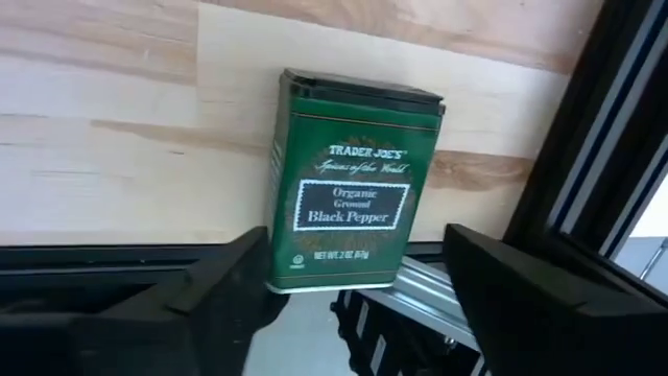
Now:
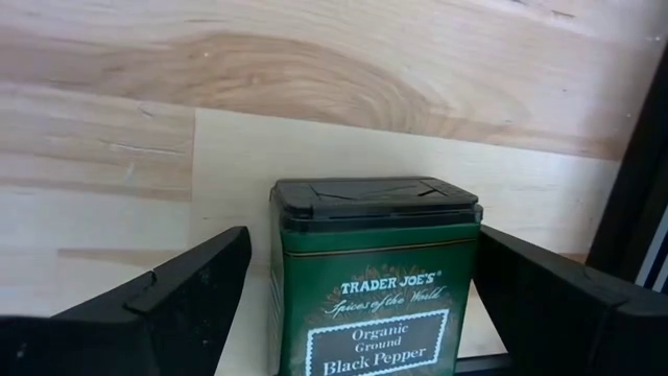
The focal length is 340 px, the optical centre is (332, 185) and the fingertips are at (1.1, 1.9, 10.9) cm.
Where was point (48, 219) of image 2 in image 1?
[80, 93]
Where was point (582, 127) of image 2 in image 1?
[538, 41]
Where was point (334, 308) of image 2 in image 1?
[322, 165]
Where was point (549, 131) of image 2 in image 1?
[506, 42]
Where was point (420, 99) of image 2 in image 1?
[390, 5]
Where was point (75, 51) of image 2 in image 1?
out of view
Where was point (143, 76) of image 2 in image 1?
out of view
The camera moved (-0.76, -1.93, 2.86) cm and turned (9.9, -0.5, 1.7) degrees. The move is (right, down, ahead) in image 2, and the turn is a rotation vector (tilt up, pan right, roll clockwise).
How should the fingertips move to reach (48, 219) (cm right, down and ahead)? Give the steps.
Match in image 1: (80, 93)
Lens distortion: small
Without the rotation = (80, 93) rotated by (-9.9, 0.5, -1.7) degrees = (90, 161)
Parallax in y = 161 - 219 = -58 px
Pixels from centre = 161 - 185 = -24 px
Depth = (focal length * move down - pixels from centre * move ahead) / parallax = (340 * (-1.93) - (-24) * 2.86) / (-58) = (-656.2 - (-68.64)) / (-58) = -587.56 / (-58) = 10.1 cm
Right of the camera ≈ -8.6 cm
Down from the camera ≈ 1.1 cm
From the fingertips = (right, down, depth) - fingertips = (-8.6, 1.1, 10.1) - (1.1, 1.9, 10.9) = (-9.7, -0.8, -0.8) cm
Would closing now pinch that exact spot? no
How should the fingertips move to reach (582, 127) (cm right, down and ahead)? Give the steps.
Match in image 1: (538, 41)
Lens distortion: small
Without the rotation = (538, 41) rotated by (-9.9, 0.5, -1.7) degrees = (527, 100)
Parallax in x = 527 - 582 = -55 px
Pixels from centre = 527 - 332 = 195 px
Depth = (focal length * move right - pixels from centre * move ahead) / parallax = (340 * (-0.76) - 195 * 2.86) / (-55) = (-258.4 - 557.7) / (-55) = -816.1 / (-55) = 14.8 cm
Right of the camera ≈ 11.1 cm
Down from the camera ≈ -2.5 cm
From the fingertips = (right, down, depth) - fingertips = (11.1, -2.5, 14.8) - (1.1, 1.9, 10.9) = (10.0, -4.4, 3.9) cm
Would closing now pinch that exact spot? no
